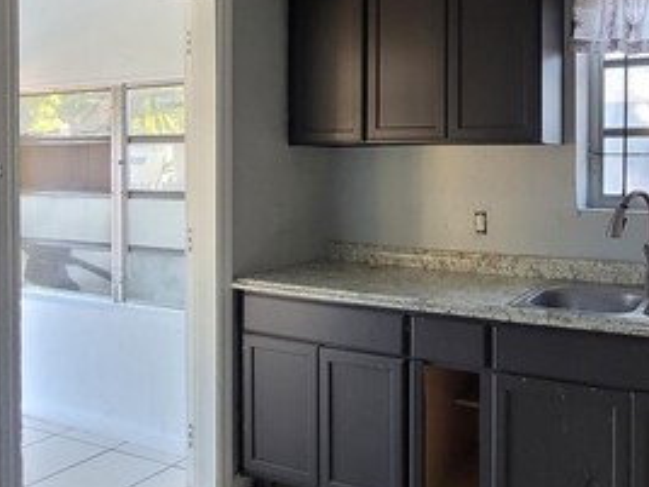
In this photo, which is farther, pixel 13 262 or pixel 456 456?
pixel 456 456

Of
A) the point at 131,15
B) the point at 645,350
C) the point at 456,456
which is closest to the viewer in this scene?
the point at 645,350

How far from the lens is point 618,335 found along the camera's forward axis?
1.82m

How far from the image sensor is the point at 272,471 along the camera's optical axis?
277 cm

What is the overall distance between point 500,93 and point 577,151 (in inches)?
17.4

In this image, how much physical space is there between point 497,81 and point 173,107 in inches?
69.6

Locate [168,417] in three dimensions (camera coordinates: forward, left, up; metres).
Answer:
(3.47, 0.71, -0.83)

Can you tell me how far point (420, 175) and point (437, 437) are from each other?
114 cm

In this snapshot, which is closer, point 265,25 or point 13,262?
point 13,262

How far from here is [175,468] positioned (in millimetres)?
3258

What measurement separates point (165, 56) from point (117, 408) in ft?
5.95

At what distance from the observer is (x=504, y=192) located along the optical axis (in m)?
2.64

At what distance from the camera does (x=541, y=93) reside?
2.24 metres

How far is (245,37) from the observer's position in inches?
107

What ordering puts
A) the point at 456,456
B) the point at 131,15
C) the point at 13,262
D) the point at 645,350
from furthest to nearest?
the point at 131,15, the point at 456,456, the point at 13,262, the point at 645,350

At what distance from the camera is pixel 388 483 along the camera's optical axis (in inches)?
94.9

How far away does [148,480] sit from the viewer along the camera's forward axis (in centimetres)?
316

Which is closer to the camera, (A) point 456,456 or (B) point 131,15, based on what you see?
(A) point 456,456

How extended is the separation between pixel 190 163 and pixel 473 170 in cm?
119

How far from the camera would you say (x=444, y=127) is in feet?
8.14

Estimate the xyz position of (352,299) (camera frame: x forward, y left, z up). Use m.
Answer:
(2.39, -0.13, -0.20)

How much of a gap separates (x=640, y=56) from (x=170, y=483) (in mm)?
2734

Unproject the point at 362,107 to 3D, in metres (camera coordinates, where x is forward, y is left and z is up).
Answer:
(2.71, -0.18, 0.59)
